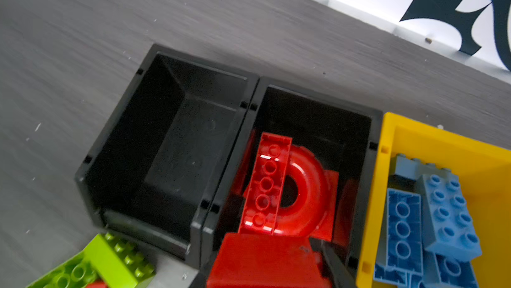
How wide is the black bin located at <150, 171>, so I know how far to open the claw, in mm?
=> 119mm, roughly.
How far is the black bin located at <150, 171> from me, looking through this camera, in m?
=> Somewhere near 0.259m.
